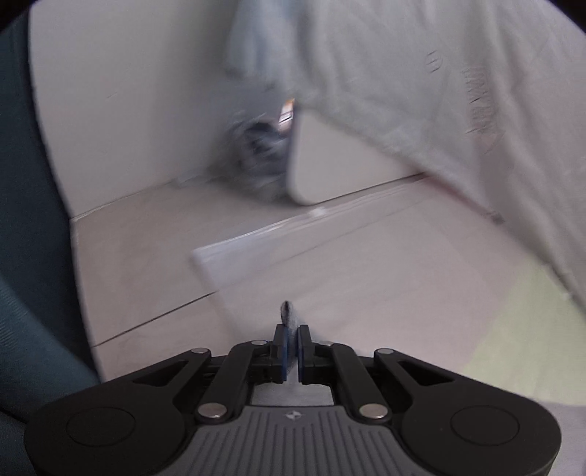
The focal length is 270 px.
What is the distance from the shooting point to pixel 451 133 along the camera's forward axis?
33.0cm

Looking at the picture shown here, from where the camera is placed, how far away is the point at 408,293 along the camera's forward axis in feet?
0.85

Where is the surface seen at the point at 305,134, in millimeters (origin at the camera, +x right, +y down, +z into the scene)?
(13, -120, 230)

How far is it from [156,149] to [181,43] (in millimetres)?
122

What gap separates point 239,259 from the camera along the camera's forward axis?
24.6 centimetres

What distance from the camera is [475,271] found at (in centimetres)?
30.4

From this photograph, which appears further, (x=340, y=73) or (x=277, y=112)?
(x=277, y=112)

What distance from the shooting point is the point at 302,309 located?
0.23 m

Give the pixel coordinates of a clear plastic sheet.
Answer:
(256,252)

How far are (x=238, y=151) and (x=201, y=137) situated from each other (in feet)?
0.15

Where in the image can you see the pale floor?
(140,262)

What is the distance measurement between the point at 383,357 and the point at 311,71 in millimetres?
226

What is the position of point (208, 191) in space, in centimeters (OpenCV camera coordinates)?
(-9.4, -8.3, 29.4)

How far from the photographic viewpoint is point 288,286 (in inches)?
9.40

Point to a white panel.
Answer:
(329, 164)

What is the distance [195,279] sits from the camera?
22.6 centimetres

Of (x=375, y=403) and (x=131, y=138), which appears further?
(x=131, y=138)

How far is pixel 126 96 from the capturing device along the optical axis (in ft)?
0.64

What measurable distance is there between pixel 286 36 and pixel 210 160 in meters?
0.17

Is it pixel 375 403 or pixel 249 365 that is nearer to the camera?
pixel 375 403
